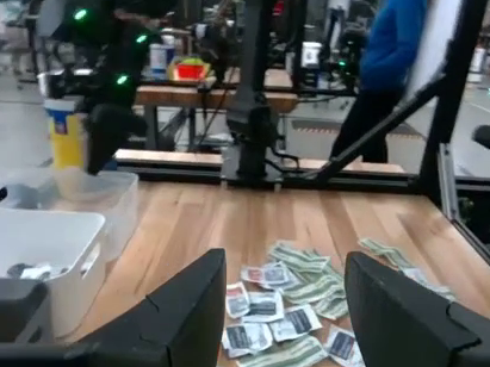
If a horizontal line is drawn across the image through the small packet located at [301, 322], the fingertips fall above it.
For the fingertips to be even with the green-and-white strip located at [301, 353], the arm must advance 22.5 cm.
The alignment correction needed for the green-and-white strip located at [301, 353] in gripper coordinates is 3.4 cm to the right and 22.2 cm down.
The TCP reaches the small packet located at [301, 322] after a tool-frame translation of 3.8 cm to the right, 21.5 cm down and 26.8 cm forward.
